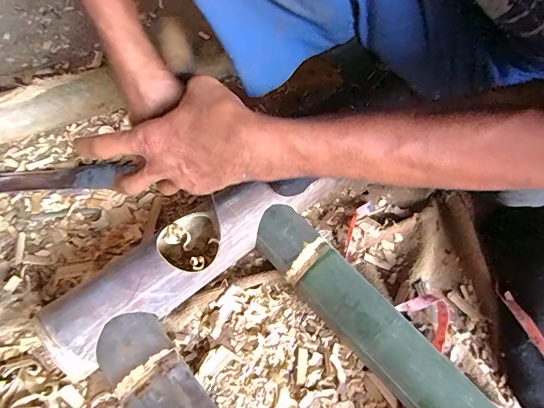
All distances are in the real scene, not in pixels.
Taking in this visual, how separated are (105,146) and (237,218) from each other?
162 millimetres

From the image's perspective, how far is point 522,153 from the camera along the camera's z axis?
24.9 cm

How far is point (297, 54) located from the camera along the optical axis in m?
0.341

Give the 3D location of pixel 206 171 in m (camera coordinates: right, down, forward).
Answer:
(-0.056, -0.028, 0.314)

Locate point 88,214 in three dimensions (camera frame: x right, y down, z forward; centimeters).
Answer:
(-24.0, 1.4, 47.7)

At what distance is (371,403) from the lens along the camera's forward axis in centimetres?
40.3

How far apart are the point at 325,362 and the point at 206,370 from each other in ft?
0.430

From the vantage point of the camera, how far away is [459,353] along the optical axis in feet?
1.376

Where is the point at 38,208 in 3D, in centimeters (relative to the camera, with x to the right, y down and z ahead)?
(-30.3, 0.6, 46.9)

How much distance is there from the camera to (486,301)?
46.9cm

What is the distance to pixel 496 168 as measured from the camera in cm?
25.9

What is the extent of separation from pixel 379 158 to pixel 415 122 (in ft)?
0.111

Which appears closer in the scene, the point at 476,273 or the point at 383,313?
the point at 383,313

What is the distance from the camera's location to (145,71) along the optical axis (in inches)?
12.76

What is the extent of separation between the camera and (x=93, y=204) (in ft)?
1.579

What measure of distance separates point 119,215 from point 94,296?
0.152m

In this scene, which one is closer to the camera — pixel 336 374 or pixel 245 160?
pixel 245 160

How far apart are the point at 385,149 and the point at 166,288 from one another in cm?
25.3

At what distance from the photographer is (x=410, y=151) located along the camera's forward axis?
0.268 m

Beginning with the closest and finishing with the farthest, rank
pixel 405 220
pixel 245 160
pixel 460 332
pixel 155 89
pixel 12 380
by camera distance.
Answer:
pixel 245 160 < pixel 155 89 < pixel 12 380 < pixel 460 332 < pixel 405 220

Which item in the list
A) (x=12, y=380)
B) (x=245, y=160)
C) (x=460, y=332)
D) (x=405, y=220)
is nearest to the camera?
(x=245, y=160)

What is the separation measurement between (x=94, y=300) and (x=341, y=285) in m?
0.248

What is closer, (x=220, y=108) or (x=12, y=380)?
(x=220, y=108)
